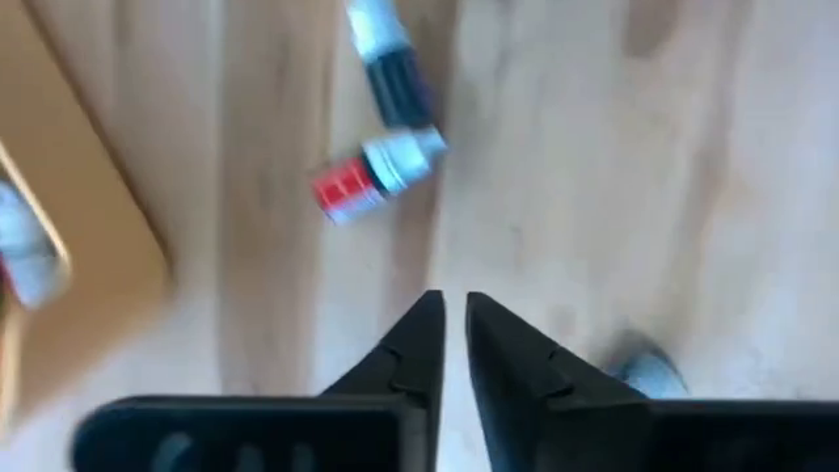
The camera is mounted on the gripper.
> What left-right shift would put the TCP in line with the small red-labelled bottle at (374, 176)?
Left 2.6 cm
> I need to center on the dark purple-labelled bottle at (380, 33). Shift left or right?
Left
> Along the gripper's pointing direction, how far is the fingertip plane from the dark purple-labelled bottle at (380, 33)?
5.1 cm
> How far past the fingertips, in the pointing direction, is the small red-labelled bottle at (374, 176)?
4.4 cm
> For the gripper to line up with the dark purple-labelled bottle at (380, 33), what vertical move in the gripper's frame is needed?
Up 7.1 cm
